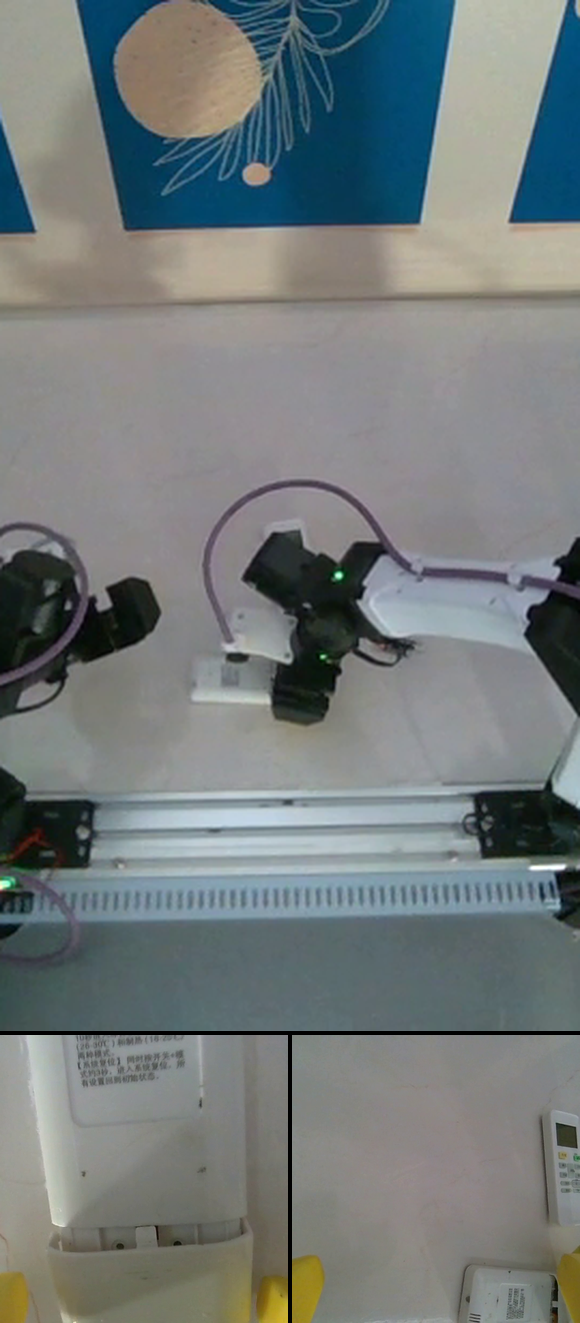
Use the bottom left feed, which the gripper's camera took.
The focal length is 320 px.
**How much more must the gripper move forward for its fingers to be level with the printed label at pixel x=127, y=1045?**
around 10 mm

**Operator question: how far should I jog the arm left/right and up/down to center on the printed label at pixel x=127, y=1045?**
left 4 mm, then up 66 mm

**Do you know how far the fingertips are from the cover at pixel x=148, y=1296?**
around 8 mm

